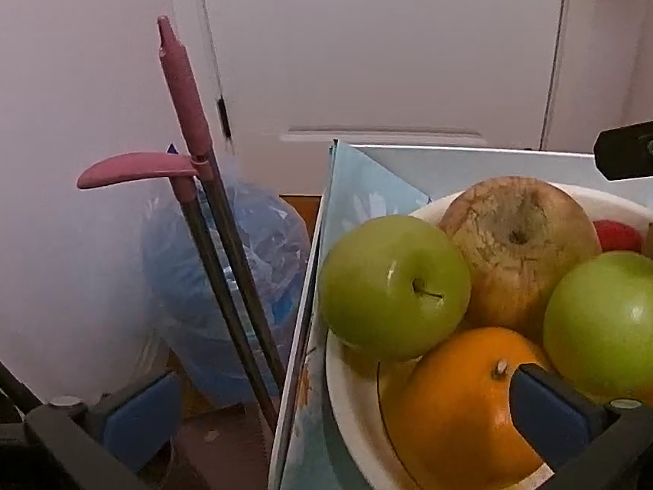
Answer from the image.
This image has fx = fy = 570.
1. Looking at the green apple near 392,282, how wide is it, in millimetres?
Approx. 52 mm
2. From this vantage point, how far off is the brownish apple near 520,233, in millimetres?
Approx. 216 mm
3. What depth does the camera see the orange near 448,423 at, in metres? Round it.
Approx. 0.18 m
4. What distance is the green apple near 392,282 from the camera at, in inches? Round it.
Approx. 7 in
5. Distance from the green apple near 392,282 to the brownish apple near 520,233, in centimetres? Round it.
Approx. 6 cm
